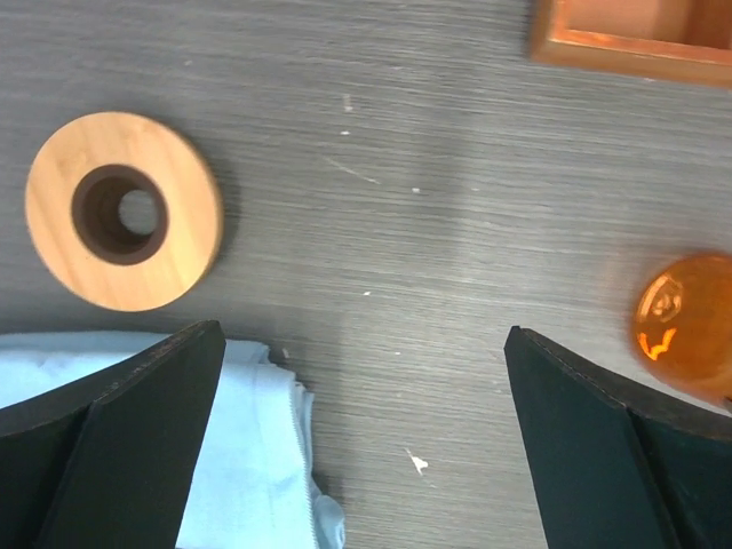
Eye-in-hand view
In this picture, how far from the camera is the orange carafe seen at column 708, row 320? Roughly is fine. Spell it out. twenty-five centimetres
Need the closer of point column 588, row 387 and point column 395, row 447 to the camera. point column 588, row 387
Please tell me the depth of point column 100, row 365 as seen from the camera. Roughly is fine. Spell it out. twenty-nine centimetres
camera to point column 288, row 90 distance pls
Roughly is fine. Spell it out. thirty centimetres
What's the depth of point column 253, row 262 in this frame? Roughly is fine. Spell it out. thirty-two centimetres
